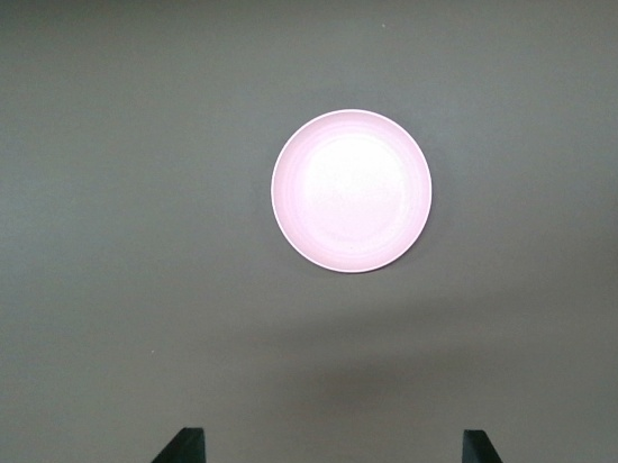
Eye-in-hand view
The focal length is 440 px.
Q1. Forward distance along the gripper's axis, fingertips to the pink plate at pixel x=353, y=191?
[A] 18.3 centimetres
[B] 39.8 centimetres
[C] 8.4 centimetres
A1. B

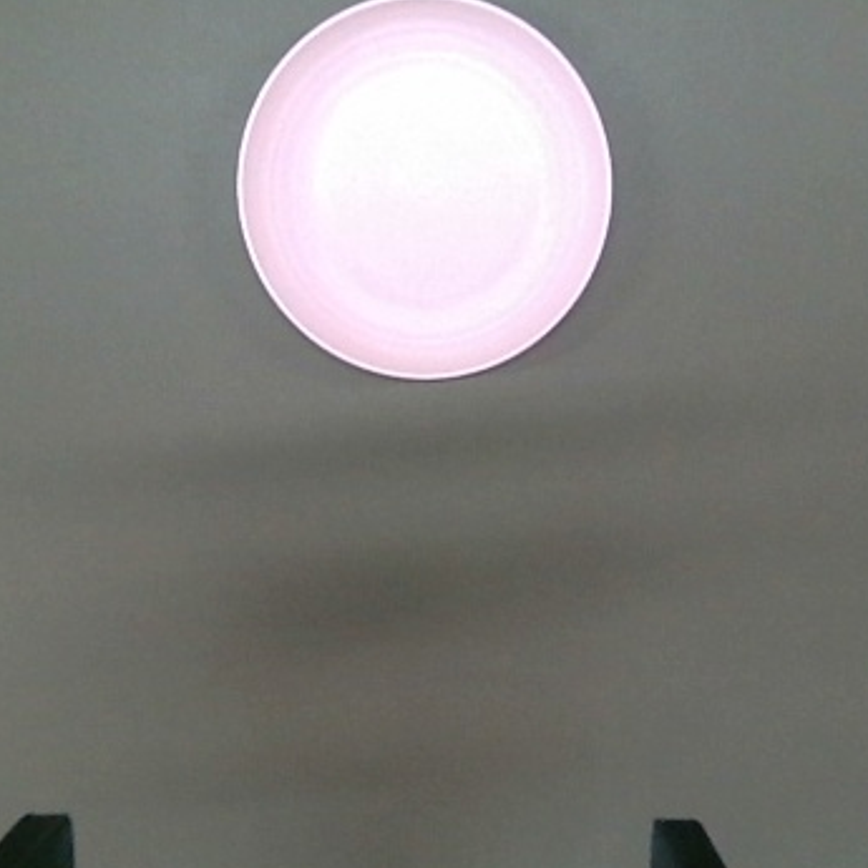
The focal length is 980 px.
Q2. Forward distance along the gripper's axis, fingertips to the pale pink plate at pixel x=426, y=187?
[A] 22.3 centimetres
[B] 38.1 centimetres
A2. B

